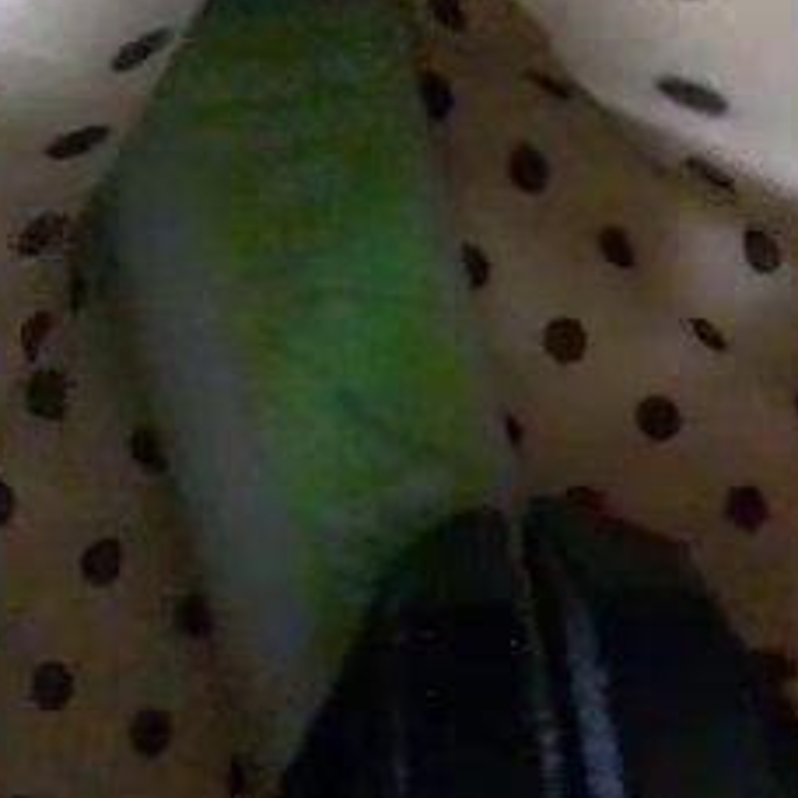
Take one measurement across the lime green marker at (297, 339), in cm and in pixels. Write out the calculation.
Physical span: about 2.4 cm
Endpoints: (140, 384), (463, 293)
Span in the image = sqrt((463 - 140)^2 + (384 - 293)^2) = 336 px
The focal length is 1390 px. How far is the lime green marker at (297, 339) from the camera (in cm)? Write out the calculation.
Depth = focal length * physical span / span in the image = 1390 * 2.4 / 336 = 9.9 cm
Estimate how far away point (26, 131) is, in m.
0.083
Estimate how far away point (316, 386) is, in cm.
9.2
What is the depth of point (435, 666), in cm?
7.6
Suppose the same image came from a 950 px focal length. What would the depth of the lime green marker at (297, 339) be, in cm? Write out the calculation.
Depth = focal length * physical span / span in the image = 950 * 2.4 / 336 = 6.8 cm
